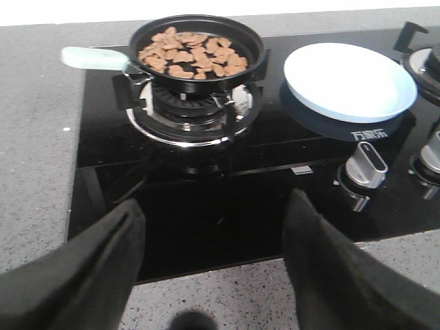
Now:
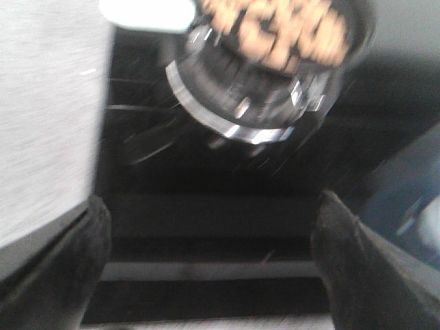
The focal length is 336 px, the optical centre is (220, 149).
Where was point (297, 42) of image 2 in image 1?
[212, 69]
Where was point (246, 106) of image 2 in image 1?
[189, 124]
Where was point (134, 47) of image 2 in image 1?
[101, 107]
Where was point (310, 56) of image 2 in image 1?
[225, 74]
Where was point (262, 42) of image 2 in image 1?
[186, 73]
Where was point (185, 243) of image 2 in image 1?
[151, 225]
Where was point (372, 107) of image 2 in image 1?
[294, 112]
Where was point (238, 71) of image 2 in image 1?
[176, 100]
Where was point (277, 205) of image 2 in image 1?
[225, 188]
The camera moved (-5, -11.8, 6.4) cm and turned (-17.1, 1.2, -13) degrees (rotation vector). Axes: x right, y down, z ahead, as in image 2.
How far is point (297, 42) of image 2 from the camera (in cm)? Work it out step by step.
Same point in image 1: (212, 69)
Lens distortion: small
With the camera's turn undone = (212, 69) rotated by (17.1, -1.2, 13) degrees = (236, -49)
Parallax in y = -49 − 42 = -91 px
Pixels from centre = -49 − 149 = -198 px
Depth = (focal length × move down − pixels from centre × move ahead) ÷ parallax = (336 × (-11.8) − (-198) × 6.4) ÷ (-91) = (-3964.8 − (-1267.2)) ÷ (-91) = -2697.6 ÷ (-91) = 29.6 cm
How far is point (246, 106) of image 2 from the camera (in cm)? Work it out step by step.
Same point in image 1: (189, 124)
Lens distortion: small
With the camera's turn undone = (189, 124) rotated by (17.1, -1.2, 13) degrees = (198, 10)
Parallax in y = 10 − 106 = -96 px
Pixels from centre = 10 − 149 = -139 px
Depth = (focal length × move down − pixels from centre × move ahead) ÷ parallax = (336 × (-11.8) − (-139) × 6.4) ÷ (-96) = (-3964.8 − (-889.6)) ÷ (-96) = -3075.2 ÷ (-96) = 32.0 cm
